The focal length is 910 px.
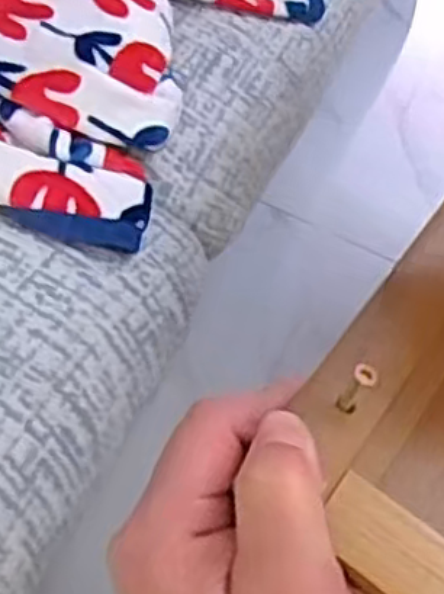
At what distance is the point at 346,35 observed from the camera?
1.197 metres

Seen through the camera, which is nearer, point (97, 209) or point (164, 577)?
point (164, 577)

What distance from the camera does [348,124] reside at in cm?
161.1

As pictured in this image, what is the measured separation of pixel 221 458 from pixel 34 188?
65.6cm

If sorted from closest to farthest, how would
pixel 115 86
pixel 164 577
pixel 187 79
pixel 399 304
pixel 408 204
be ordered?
pixel 164 577
pixel 399 304
pixel 115 86
pixel 187 79
pixel 408 204

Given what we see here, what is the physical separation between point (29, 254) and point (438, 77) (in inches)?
43.72

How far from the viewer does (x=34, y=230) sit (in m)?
0.867

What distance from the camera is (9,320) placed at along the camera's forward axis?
0.827 m

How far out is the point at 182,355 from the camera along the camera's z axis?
1.327 m

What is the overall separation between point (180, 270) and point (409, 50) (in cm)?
100.8

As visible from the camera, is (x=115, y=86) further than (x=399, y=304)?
Yes

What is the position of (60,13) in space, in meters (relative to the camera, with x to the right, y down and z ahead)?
(-0.173, -0.304, 0.944)

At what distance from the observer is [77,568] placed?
3.715ft

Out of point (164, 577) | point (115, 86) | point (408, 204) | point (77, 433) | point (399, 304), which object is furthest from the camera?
point (408, 204)

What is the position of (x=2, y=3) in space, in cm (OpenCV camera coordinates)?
(-23.8, -31.7, 94.5)

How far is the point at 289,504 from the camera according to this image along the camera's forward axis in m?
0.226

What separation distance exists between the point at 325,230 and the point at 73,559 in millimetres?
648

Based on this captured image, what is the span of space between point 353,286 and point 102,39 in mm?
641

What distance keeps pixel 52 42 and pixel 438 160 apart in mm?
917

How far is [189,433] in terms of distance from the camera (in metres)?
0.251

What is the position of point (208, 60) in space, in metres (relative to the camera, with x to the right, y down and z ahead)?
(-0.015, -0.273, 1.031)

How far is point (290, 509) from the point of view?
8.90 inches

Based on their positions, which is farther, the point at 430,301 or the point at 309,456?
the point at 430,301
